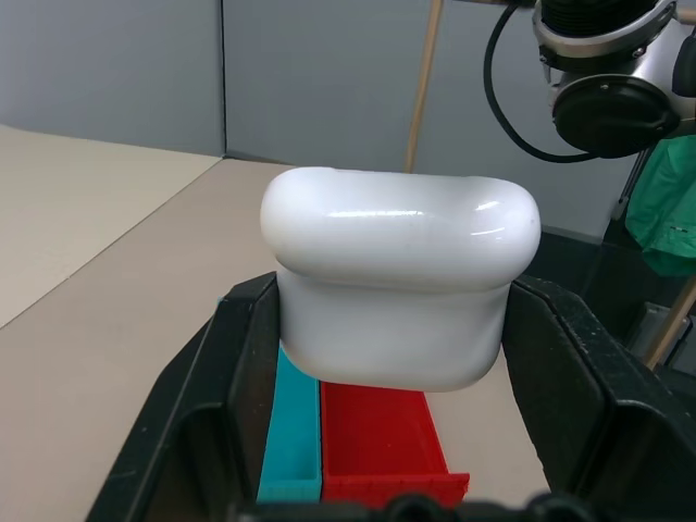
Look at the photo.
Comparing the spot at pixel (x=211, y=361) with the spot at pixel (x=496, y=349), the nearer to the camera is the spot at pixel (x=211, y=361).
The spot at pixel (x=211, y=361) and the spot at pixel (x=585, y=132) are 11.6 inches apart.
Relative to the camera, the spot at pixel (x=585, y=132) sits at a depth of 10.9 inches.
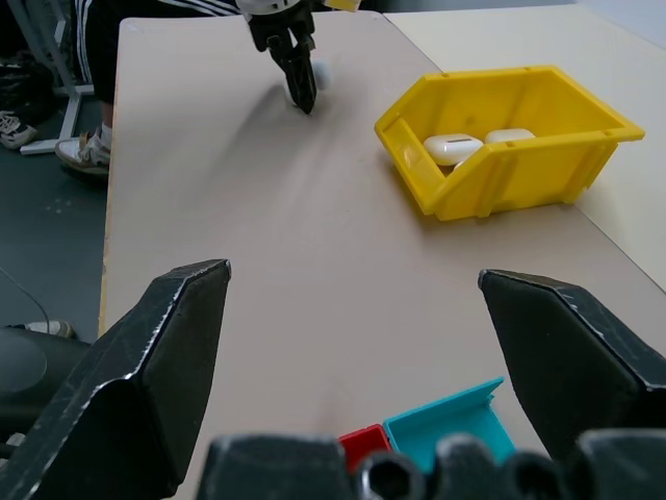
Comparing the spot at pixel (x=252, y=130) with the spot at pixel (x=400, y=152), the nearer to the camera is the spot at pixel (x=400, y=152).
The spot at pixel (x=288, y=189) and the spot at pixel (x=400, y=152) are 3.9 inches apart.
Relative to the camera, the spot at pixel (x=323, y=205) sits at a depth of 13.5 inches.
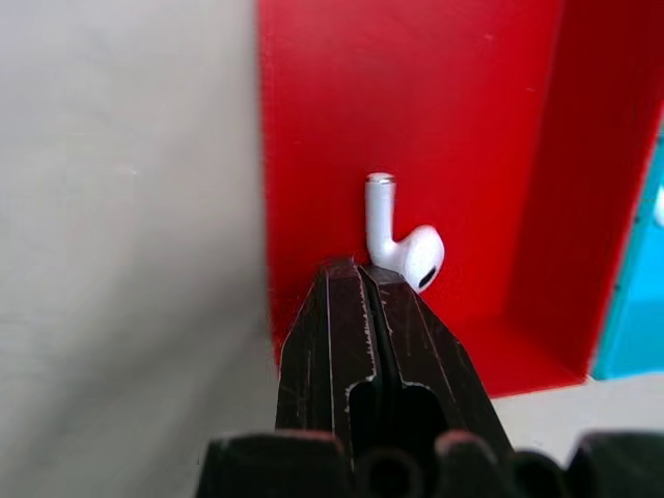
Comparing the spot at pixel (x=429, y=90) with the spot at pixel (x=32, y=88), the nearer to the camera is the spot at pixel (x=32, y=88).
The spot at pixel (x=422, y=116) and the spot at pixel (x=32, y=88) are 3.4 inches apart.
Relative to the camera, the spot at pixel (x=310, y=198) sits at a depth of 4.1 inches.
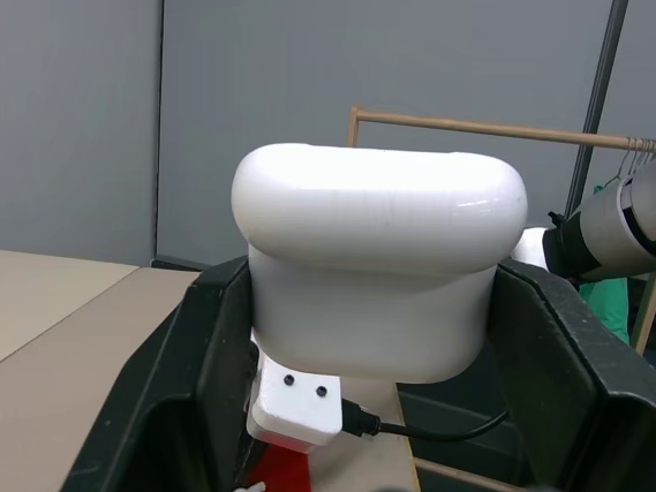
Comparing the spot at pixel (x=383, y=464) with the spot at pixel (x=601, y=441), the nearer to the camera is the spot at pixel (x=601, y=441).
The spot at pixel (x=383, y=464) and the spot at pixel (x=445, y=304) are 11.3 inches apart.
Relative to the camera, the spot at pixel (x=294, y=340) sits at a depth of 3.7 inches.
